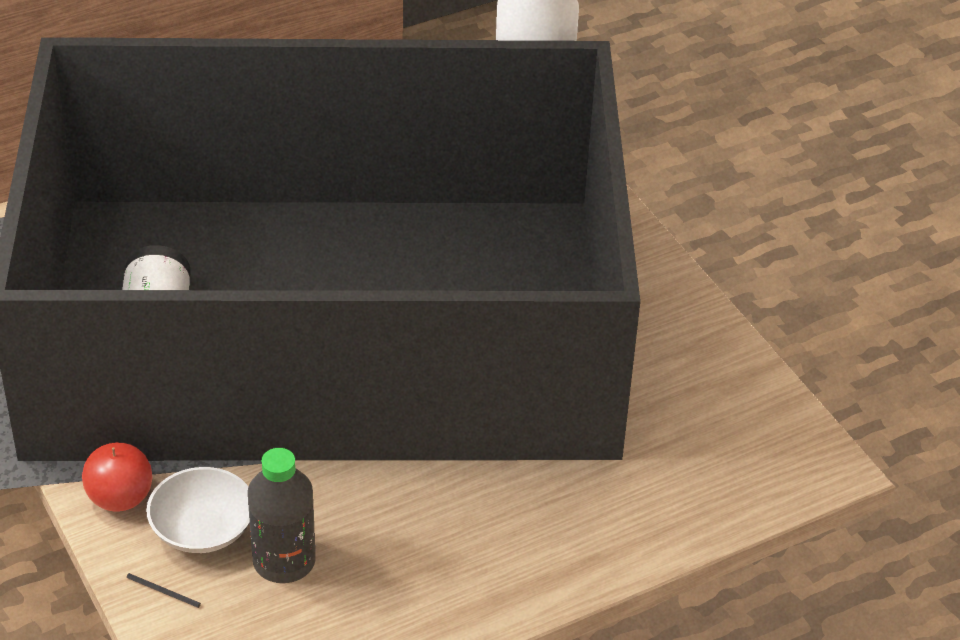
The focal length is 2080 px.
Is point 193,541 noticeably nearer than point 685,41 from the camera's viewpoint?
Yes

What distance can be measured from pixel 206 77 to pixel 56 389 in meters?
0.412

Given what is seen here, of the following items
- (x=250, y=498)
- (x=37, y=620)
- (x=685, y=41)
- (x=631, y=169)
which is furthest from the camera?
(x=685, y=41)

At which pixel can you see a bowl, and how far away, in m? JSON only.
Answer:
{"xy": [199, 509], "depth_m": 2.012}

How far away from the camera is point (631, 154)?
11.312 ft

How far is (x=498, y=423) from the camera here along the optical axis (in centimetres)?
203.6

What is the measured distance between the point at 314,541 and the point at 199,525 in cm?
12.2

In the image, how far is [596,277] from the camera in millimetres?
2207

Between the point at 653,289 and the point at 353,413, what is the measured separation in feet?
1.349

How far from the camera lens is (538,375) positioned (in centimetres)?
199.1

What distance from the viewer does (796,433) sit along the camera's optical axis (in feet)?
6.930

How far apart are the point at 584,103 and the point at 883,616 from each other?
922 millimetres

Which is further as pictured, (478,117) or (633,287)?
(478,117)

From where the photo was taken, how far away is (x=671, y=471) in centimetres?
207.0

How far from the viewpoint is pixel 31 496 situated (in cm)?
288.1

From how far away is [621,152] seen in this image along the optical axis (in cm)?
207.9

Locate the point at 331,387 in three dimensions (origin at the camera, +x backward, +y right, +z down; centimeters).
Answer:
(-199.5, -14.2, 6.5)

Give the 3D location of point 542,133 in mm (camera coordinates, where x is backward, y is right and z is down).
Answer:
(-2279, 69, -205)
